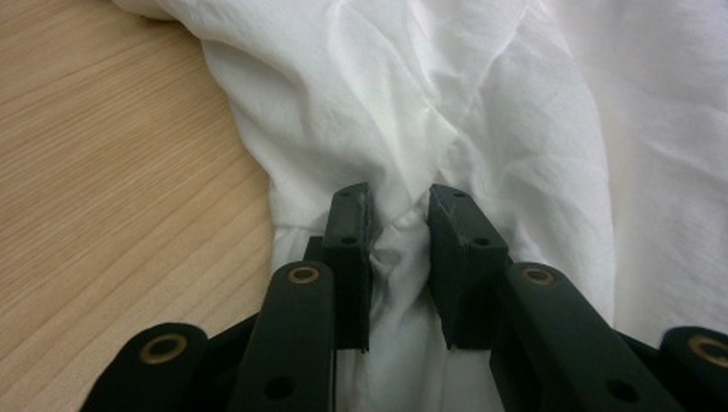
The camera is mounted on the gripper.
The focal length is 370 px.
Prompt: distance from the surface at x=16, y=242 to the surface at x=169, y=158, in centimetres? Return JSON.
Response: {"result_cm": 5.2}

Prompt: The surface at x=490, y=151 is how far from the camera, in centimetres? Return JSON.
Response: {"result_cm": 13.2}

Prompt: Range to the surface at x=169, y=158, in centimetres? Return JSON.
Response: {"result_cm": 13.5}

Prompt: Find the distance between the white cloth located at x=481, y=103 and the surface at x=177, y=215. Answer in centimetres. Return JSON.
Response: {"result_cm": 11.7}

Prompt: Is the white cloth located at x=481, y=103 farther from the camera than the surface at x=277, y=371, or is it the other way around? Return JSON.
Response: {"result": "white cloth located at x=481, y=103"}

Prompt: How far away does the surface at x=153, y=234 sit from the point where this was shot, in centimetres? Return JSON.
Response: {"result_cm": 12.0}

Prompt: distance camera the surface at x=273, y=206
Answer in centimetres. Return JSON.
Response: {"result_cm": 11.1}

